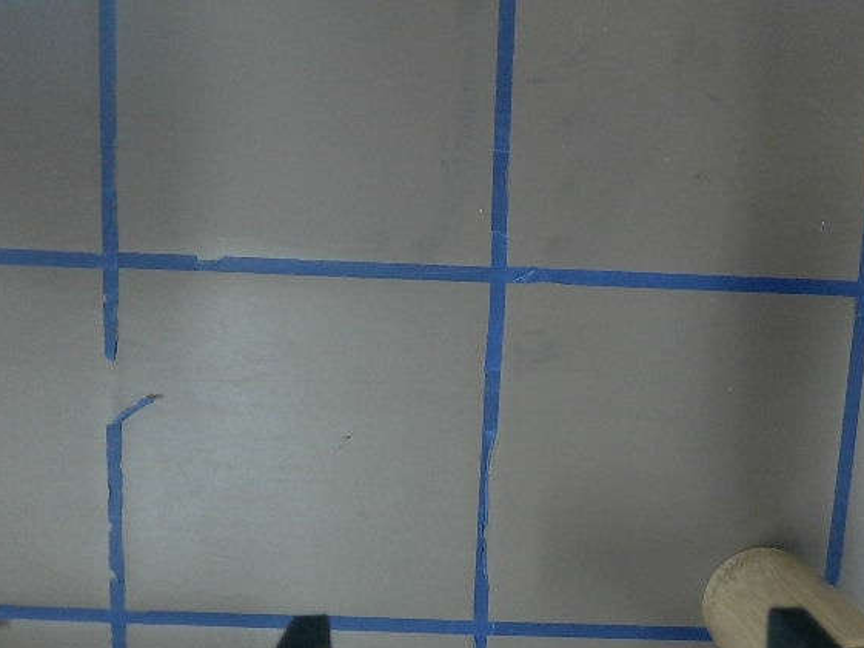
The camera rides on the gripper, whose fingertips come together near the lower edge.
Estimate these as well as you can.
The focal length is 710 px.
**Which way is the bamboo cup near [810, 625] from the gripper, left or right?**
right

